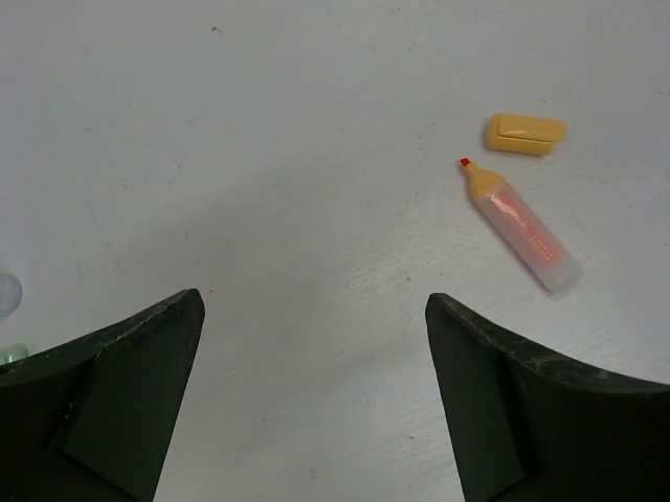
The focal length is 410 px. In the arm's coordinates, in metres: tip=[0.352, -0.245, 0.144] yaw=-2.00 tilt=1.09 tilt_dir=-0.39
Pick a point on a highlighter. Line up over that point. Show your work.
Highlighter: pixel (496, 199)
Spot straight below the gripper: (336, 319)
Offset right in the image ≈ 0.103 m
Offset up in the image ≈ 0.075 m
Image right, in the arm's axes = (cos(yaw), sin(yaw)) = (cos(-2.00), sin(-2.00)) = (-0.416, -0.909)
Image up, in the arm's axes = (-sin(yaw), cos(yaw)) = (0.909, -0.416)
Move = offset right * image right + offset up * image up = 0.103 * (-0.416, -0.909) + 0.075 * (0.909, -0.416) = (0.025, -0.125) m
Goal = tip + move = (0.352, -0.245) + (0.025, -0.125) = (0.377, -0.370) m
Distance to move = sqrt(0.025^2 + (-0.125)^2) = 0.127 m
Lined up to begin with (within 0.02 m)? 0.127 >= 0.02, so no
